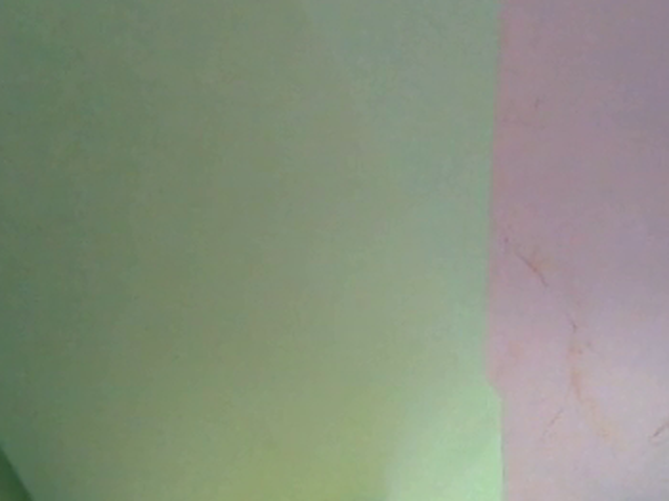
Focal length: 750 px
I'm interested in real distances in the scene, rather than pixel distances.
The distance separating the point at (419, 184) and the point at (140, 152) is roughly 34 mm.
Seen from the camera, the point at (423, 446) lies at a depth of 96 mm.
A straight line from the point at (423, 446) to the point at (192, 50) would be 57 mm long.
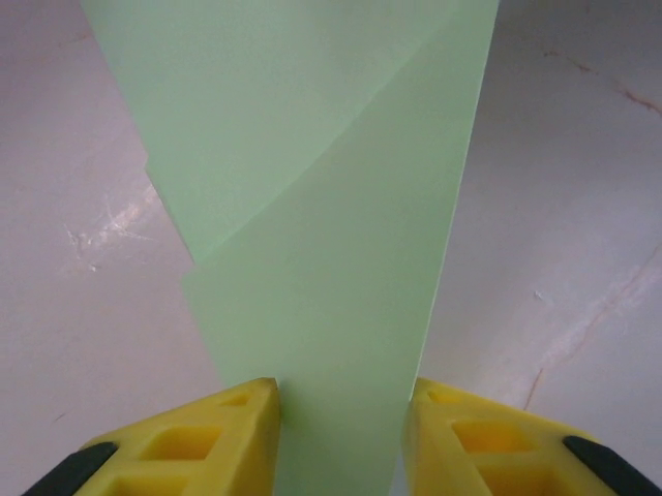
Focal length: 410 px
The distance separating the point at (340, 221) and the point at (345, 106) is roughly 33 mm.
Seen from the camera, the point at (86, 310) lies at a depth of 121 mm.
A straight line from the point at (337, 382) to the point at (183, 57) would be 104 mm long.
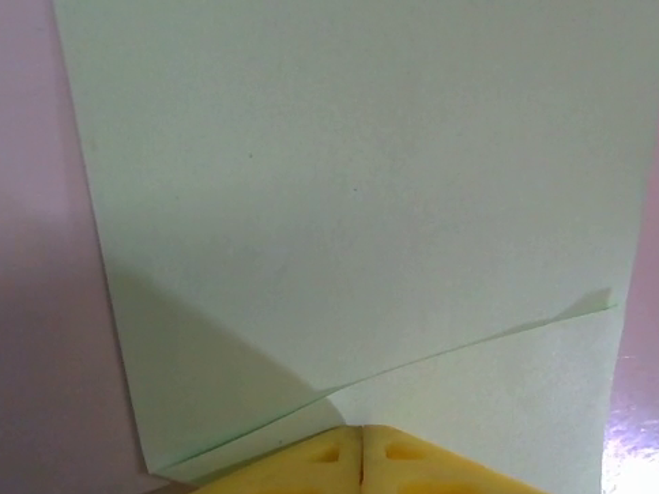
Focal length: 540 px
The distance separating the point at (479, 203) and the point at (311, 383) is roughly 42 mm.
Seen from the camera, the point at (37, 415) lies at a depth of 68 mm.
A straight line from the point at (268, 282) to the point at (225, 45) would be 32 mm long.
